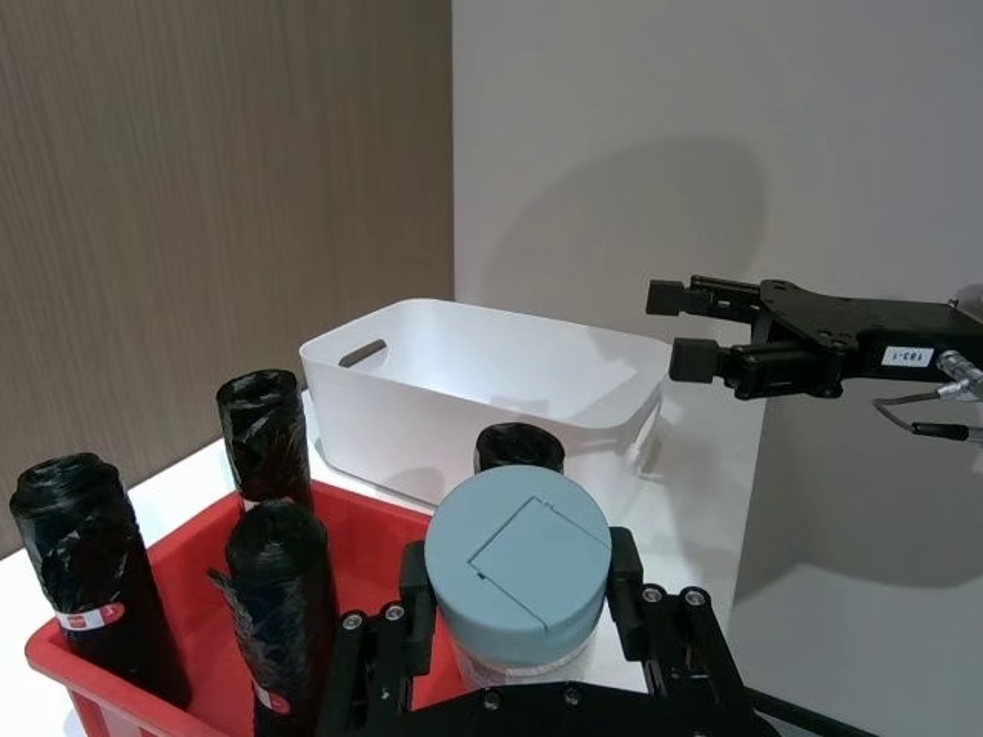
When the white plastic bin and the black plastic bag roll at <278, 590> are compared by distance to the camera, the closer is the black plastic bag roll.
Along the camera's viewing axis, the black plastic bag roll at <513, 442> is 298 mm out.
